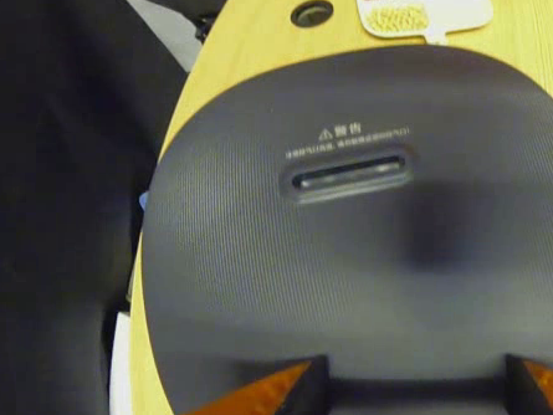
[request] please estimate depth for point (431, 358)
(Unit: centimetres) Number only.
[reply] 13.4
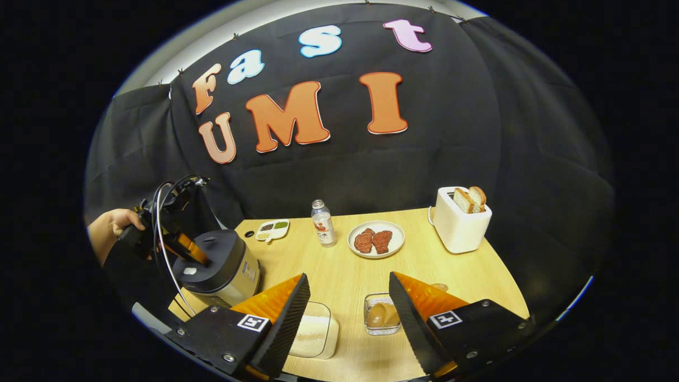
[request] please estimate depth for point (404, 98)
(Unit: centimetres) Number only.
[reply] 58.4
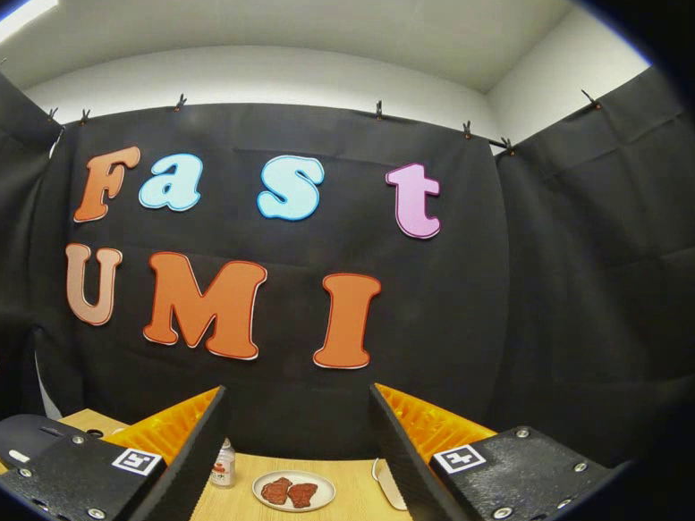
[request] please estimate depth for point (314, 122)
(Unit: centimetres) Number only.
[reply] 88.6
